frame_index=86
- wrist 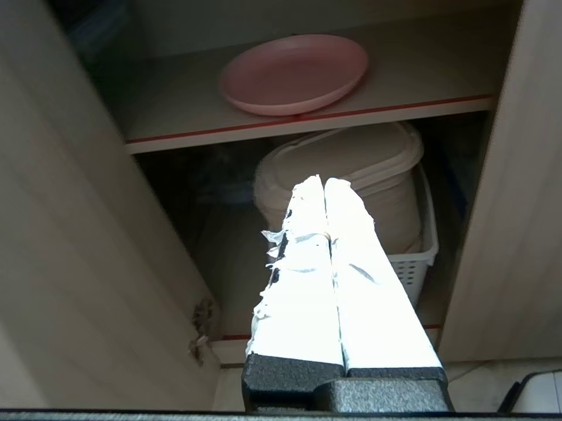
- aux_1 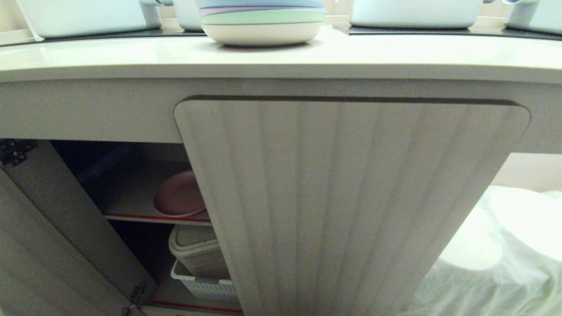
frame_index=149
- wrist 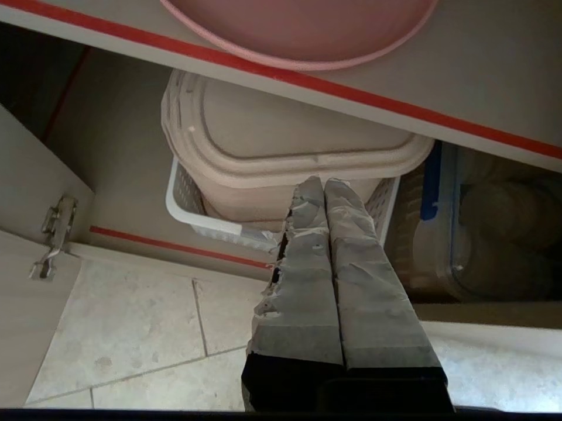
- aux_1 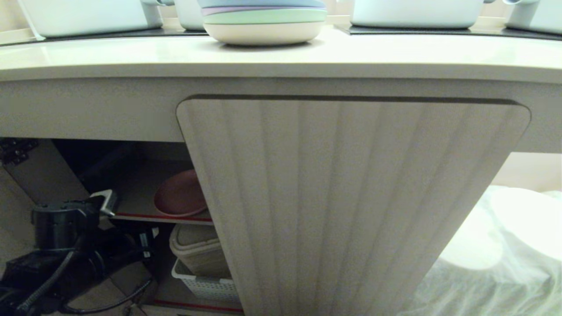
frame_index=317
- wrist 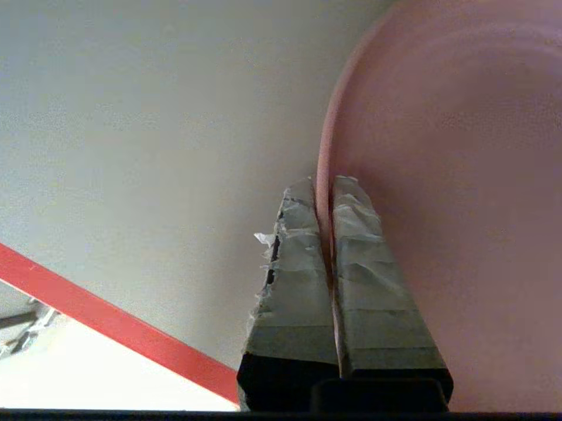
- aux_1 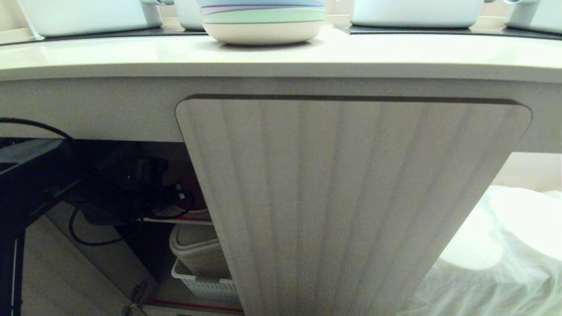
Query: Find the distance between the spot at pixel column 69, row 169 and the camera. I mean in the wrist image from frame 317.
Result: 11.8cm
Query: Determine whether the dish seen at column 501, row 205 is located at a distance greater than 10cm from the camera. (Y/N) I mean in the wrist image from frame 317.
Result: Y
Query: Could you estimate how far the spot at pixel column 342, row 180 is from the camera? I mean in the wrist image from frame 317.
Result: 13.3cm
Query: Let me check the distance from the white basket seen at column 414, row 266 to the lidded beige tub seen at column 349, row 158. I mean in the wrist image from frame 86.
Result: 19.2cm
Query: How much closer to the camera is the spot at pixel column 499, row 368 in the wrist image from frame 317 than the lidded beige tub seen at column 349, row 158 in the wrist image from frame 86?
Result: 37.7cm
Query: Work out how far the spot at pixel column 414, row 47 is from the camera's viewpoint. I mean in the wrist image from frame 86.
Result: 53.4cm
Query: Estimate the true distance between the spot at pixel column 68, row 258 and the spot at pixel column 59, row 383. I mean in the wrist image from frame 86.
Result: 11.3cm
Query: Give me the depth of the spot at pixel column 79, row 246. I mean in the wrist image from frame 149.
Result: 54.0cm
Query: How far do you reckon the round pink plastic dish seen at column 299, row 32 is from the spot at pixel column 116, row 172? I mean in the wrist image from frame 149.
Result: 48.2cm
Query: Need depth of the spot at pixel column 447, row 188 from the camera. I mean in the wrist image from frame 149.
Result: 47.2cm
